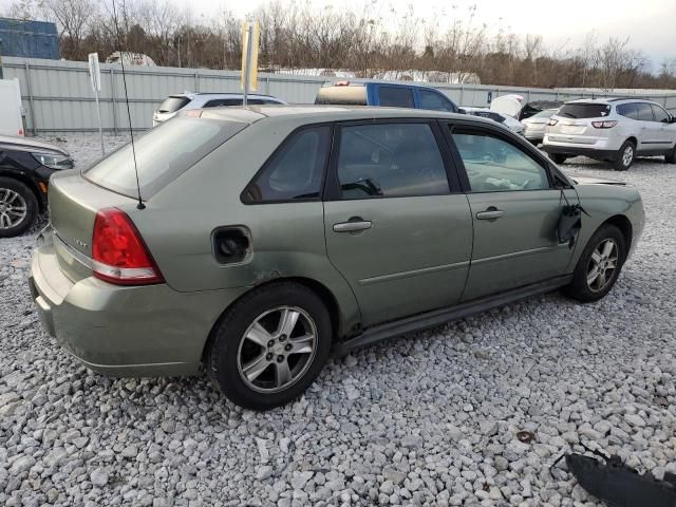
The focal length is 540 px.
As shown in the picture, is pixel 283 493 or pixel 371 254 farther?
pixel 371 254

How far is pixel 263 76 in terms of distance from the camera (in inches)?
809

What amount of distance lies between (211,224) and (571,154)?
1305 cm

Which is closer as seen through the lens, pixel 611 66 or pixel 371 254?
pixel 371 254

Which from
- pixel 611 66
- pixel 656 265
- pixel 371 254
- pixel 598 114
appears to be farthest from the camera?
pixel 611 66

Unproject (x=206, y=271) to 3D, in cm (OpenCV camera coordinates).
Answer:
(-61, 9, 252)

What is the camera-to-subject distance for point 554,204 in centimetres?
398

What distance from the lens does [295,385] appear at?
2951 mm

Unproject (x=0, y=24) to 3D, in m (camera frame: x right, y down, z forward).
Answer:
(-12.68, -8.60, 20.48)

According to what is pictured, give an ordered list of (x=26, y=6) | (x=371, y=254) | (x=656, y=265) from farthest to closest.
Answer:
(x=26, y=6)
(x=656, y=265)
(x=371, y=254)

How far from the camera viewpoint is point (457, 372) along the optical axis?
3.42 m

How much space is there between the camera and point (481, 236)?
11.5ft

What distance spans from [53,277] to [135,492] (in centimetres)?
122

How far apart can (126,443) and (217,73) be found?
1926 cm

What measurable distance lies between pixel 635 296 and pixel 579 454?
9.03 feet

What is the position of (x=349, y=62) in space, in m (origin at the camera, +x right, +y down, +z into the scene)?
(0.64, -11.00, 31.45)

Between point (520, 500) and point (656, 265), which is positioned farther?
point (656, 265)

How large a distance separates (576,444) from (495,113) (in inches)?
575

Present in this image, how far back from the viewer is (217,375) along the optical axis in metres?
2.69

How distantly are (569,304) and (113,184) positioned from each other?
364cm

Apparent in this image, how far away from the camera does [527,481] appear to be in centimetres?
250

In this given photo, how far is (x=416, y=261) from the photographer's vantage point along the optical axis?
3234mm

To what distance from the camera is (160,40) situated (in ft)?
92.7
